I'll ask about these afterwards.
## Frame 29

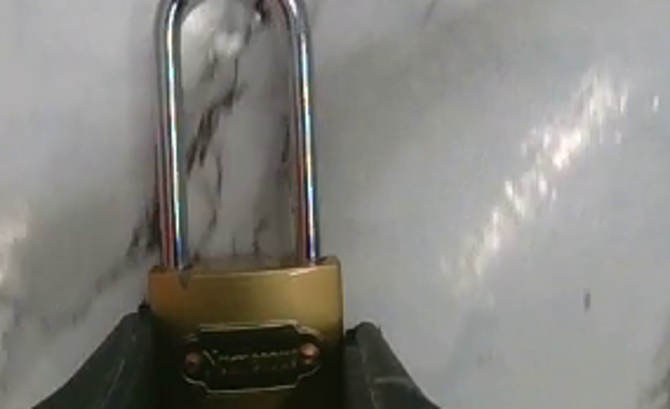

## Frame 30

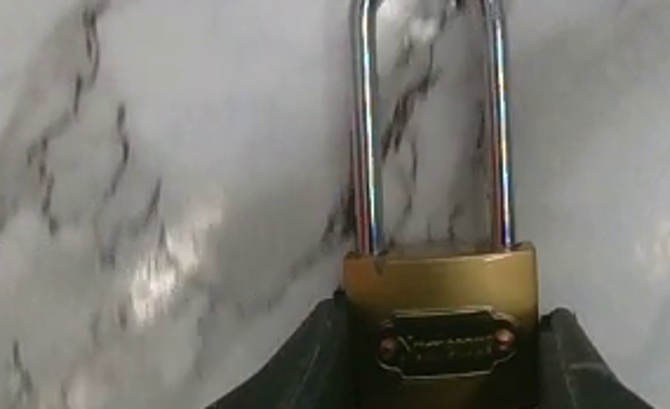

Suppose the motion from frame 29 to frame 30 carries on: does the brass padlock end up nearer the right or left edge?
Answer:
Right.
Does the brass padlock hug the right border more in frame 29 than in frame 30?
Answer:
No.
